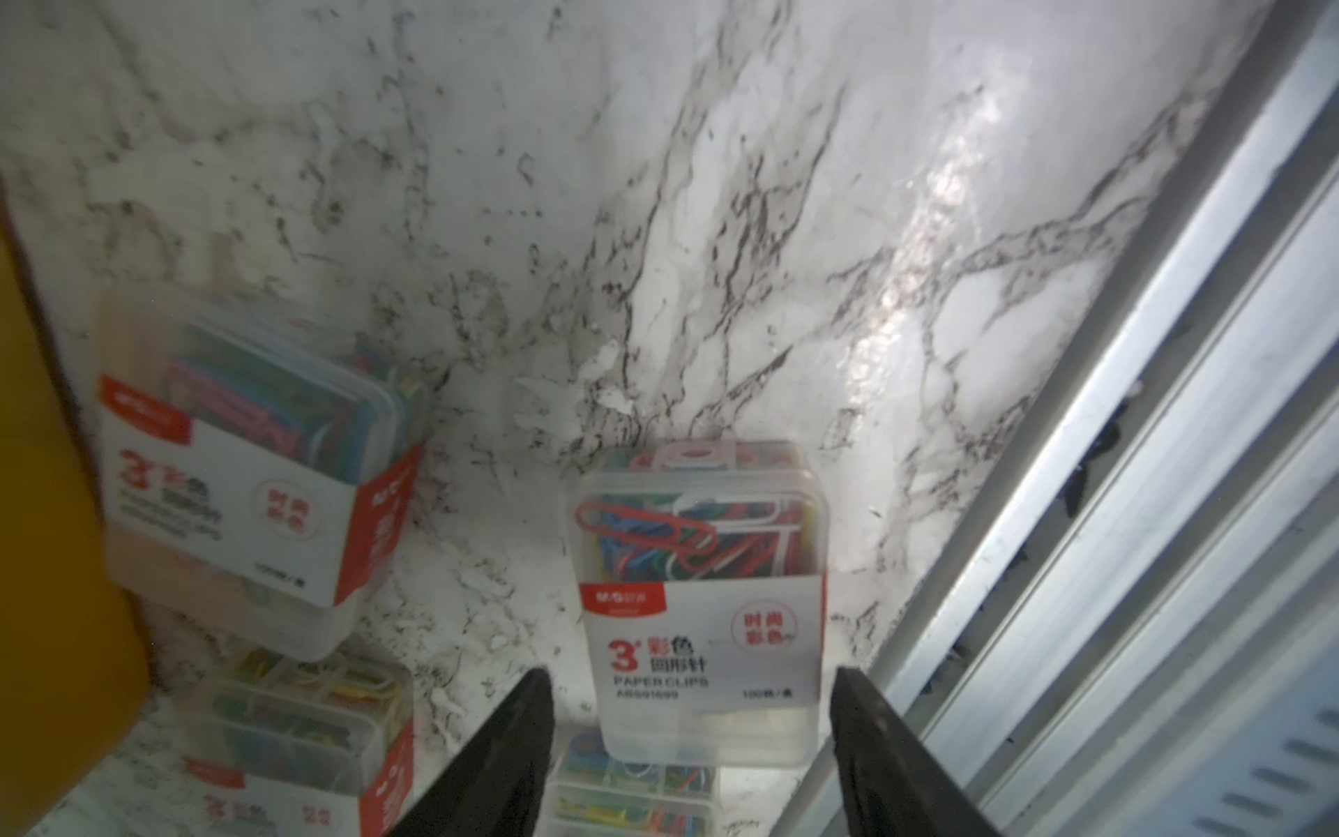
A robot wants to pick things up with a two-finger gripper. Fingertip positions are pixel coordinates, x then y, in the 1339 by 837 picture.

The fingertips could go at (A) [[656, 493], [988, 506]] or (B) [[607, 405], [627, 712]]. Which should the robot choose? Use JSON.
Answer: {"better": "B", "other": "finger_hits_object"}

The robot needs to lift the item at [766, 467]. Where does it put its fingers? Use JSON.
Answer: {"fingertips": [[559, 578], [856, 588]]}

